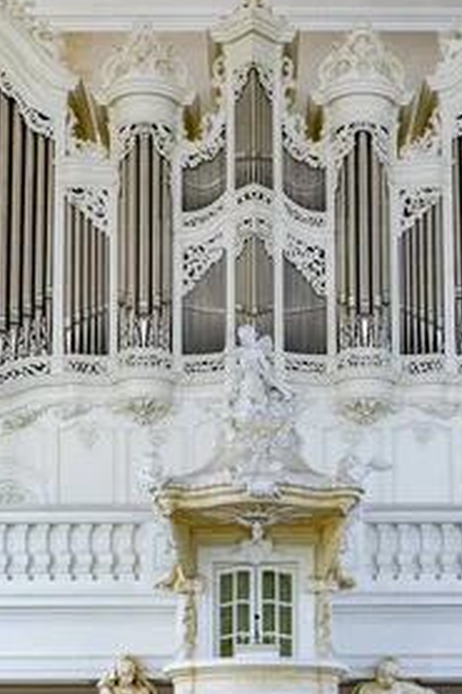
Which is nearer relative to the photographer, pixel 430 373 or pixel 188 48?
pixel 430 373

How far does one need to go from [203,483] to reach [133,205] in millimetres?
4590

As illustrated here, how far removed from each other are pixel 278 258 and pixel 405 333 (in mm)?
1171

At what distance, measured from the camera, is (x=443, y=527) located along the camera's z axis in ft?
42.6

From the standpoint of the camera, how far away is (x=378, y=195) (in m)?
15.1

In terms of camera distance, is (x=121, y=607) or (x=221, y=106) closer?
(x=121, y=607)

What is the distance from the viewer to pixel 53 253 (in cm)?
1496

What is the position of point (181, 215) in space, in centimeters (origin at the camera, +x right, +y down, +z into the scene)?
(-40, -105, 1514)

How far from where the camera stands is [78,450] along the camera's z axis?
48.4 ft

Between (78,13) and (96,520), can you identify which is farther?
(78,13)

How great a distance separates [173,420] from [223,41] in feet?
10.8

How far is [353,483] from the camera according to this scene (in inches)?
431

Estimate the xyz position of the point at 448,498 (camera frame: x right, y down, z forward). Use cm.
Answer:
(171, 118, 1462)

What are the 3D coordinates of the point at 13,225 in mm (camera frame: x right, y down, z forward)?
(-1723, -957, 14993)

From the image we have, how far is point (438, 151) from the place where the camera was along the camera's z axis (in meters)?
15.4

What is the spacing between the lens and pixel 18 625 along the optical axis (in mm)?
12818

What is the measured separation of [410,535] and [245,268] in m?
2.91

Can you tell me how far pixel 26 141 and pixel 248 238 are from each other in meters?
2.01

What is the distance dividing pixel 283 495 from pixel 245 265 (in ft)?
13.8

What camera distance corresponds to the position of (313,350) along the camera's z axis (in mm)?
14811

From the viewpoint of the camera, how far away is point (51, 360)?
578 inches
